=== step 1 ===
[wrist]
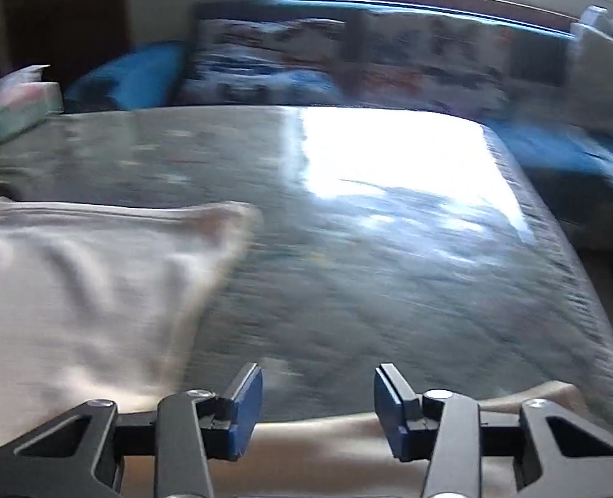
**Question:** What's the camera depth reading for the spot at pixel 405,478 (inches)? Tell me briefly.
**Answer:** Maybe 6.8 inches.

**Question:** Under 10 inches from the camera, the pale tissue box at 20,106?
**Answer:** no

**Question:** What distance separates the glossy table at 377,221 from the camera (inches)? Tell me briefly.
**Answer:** The camera is 14.0 inches from the glossy table at 377,221.

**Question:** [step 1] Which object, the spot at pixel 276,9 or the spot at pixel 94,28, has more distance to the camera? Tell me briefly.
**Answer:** The spot at pixel 94,28 is farther.

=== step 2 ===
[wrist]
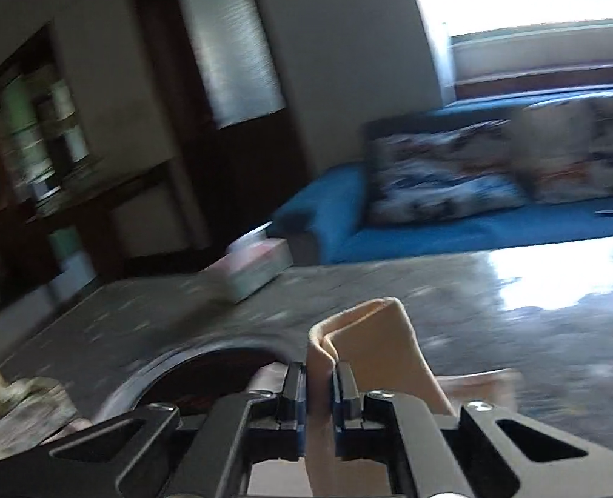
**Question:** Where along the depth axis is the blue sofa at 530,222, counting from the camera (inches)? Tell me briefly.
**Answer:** Its depth is about 56.8 inches.

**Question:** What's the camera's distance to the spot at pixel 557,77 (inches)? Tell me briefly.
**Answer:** Looks like 73.1 inches.

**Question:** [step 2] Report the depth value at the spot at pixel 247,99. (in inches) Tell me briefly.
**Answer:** Somewhere near 106.5 inches.

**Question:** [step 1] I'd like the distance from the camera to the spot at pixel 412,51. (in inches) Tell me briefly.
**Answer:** 65.0 inches.

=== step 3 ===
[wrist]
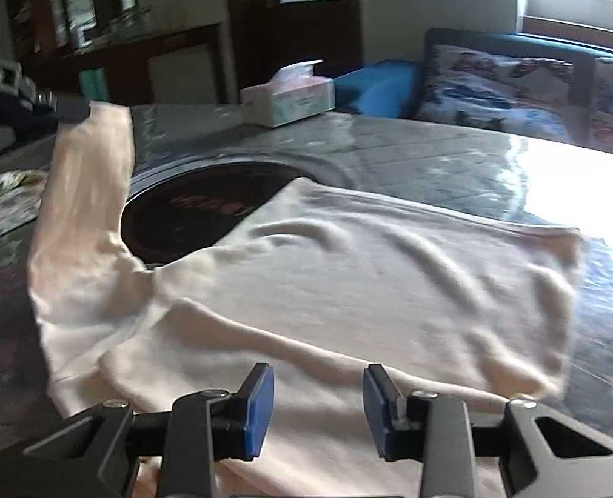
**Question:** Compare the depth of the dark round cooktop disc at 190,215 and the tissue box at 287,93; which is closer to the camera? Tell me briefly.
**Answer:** The dark round cooktop disc is the nearer one.

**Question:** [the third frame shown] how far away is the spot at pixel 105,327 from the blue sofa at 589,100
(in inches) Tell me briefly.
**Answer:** Looks like 73.1 inches.

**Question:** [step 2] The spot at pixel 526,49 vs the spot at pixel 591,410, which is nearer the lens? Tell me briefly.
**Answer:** The spot at pixel 591,410 is closer to the camera.

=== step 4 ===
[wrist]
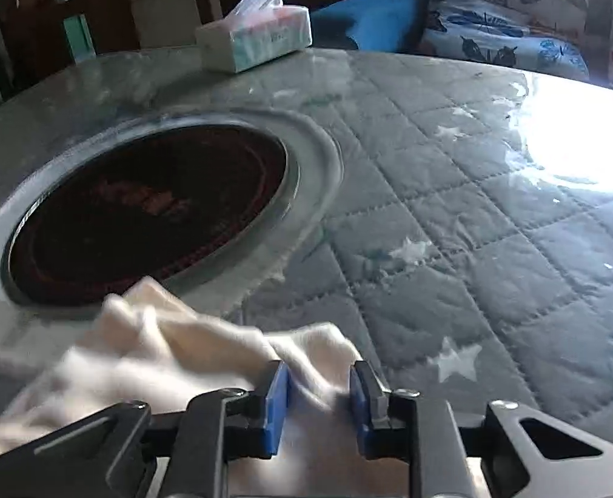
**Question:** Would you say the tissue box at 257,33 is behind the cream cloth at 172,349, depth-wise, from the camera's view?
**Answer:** yes

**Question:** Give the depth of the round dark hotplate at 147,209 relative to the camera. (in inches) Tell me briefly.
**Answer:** 12.3 inches.

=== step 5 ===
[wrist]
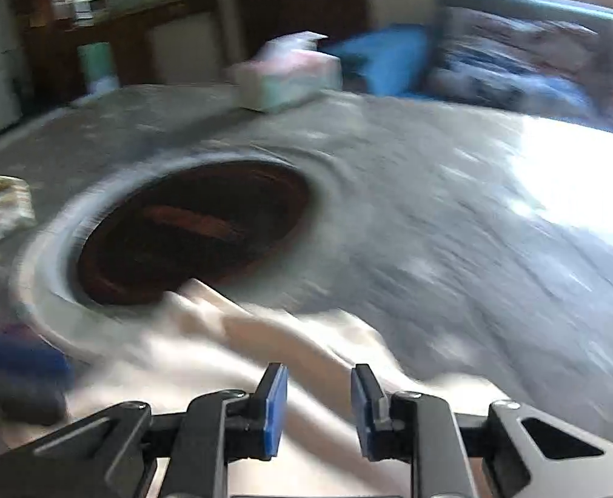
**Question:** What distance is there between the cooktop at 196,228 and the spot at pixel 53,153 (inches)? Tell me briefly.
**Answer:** Approximately 15.4 inches.

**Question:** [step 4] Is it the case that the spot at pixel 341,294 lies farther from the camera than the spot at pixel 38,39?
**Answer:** no

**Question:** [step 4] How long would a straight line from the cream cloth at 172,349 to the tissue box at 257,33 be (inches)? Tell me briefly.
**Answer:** approx 17.2 inches

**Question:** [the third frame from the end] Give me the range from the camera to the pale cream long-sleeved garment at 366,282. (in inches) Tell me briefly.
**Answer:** It's 12.2 inches away.

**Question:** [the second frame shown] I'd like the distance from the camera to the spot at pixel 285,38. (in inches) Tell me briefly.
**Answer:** I'd estimate 83.4 inches.

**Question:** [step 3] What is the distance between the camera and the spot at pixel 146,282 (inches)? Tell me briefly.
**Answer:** It's 12.2 inches away.

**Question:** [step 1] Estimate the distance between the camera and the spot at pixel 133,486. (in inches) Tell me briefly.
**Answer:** Depth: 5.8 inches.

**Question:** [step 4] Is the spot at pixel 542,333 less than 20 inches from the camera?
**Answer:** yes

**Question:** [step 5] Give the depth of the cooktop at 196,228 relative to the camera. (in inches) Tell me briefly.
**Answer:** It's 14.9 inches away.

